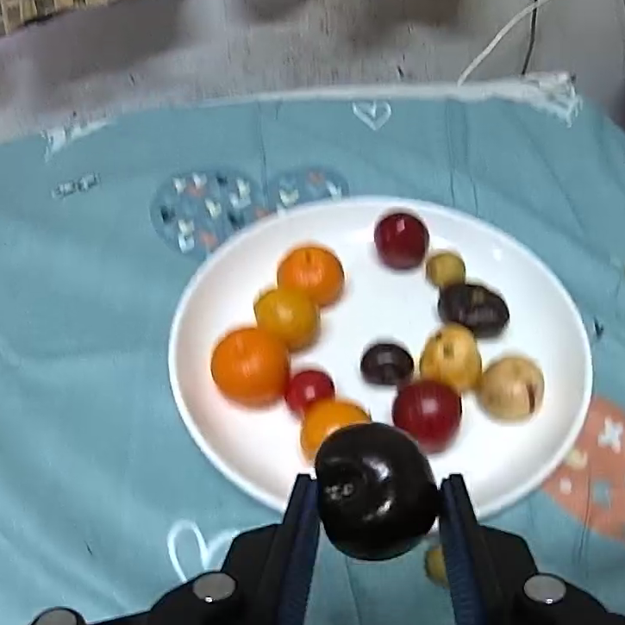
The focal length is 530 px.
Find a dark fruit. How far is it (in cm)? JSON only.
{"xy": [403, 240], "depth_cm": 36.5}
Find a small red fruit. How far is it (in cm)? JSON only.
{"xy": [307, 387], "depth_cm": 28.8}
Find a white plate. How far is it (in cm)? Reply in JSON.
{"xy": [254, 446], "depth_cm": 28.4}
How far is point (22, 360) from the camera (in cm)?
31.6
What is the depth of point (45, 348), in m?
0.324
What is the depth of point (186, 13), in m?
0.812
